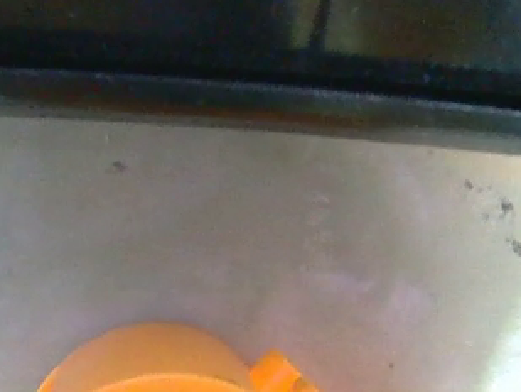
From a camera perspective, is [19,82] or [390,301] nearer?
[19,82]

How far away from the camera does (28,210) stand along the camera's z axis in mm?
98

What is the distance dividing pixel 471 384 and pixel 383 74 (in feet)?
0.201

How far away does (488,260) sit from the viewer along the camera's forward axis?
0.110 meters

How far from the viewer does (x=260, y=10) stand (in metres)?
0.065

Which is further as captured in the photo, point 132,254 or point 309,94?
point 132,254

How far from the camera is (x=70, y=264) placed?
99 millimetres

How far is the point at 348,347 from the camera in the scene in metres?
0.106

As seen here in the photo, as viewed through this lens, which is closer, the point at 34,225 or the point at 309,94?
the point at 309,94

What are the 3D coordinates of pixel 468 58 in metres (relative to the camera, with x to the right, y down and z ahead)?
(0.021, -0.014, 0.070)

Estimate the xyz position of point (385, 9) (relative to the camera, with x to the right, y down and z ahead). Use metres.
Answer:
(0.012, -0.018, 0.066)

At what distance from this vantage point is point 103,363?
0.256 feet

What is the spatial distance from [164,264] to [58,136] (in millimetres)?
25

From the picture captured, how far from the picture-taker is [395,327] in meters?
0.107

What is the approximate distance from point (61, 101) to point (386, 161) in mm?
57

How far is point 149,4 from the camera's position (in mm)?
63

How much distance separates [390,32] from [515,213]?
0.183 feet

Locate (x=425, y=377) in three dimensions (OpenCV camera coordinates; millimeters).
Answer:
(27, 29, 108)

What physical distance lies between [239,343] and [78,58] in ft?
0.177

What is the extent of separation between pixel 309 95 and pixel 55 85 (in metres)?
0.027

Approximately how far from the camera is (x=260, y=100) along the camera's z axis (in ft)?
0.234
